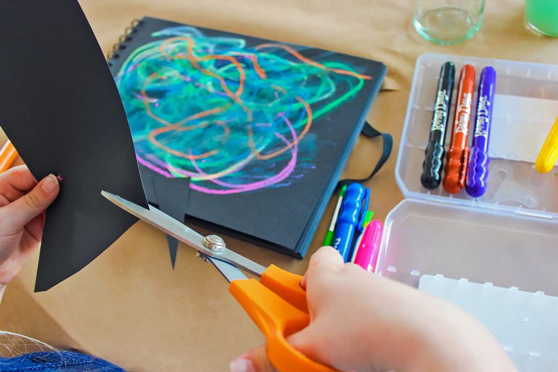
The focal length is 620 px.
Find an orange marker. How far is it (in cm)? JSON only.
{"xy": [459, 134], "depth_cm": 57.9}
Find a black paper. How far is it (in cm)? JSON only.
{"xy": [167, 199], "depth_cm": 58.8}
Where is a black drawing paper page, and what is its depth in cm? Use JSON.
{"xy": [310, 168], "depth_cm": 59.3}
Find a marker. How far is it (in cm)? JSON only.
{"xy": [481, 136], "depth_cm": 57.8}
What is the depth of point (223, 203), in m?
0.58
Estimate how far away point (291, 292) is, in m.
0.42
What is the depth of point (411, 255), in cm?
55.4
